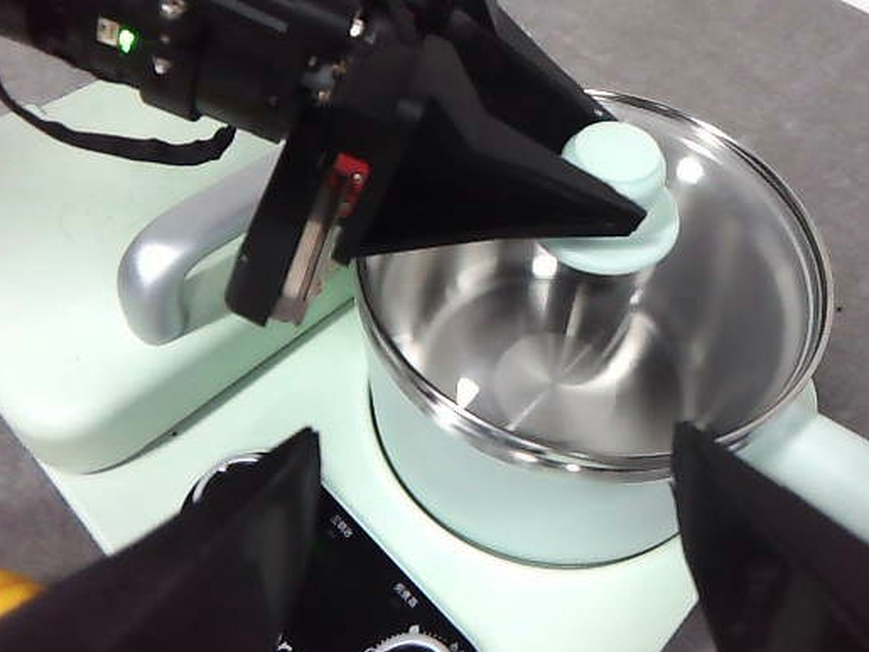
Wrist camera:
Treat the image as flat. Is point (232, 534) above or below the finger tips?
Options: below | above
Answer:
below
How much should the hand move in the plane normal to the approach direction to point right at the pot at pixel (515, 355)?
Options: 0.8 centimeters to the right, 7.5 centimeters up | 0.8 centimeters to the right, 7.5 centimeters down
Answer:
0.8 centimeters to the right, 7.5 centimeters down
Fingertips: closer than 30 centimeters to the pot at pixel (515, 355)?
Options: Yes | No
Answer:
Yes
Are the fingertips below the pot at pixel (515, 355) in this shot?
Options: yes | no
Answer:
yes
